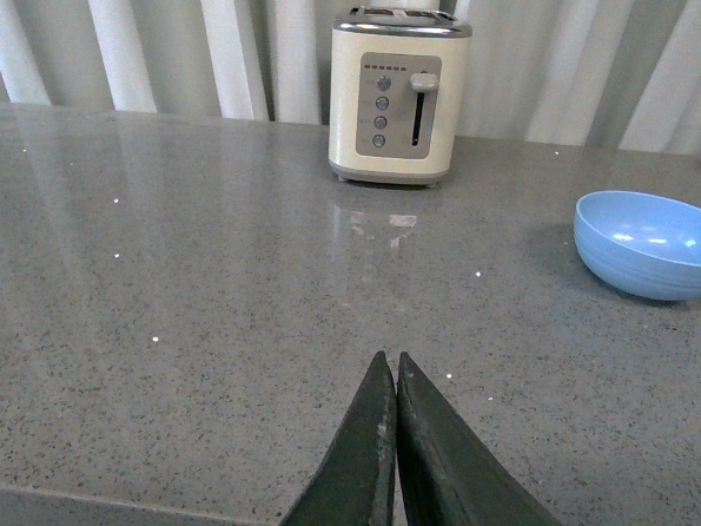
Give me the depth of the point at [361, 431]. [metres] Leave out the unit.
0.073
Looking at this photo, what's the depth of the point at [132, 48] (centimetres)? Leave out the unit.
75.4
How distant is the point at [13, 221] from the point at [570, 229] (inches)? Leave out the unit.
22.8
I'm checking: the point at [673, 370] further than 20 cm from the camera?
Yes.
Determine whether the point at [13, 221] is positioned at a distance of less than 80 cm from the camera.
Yes.
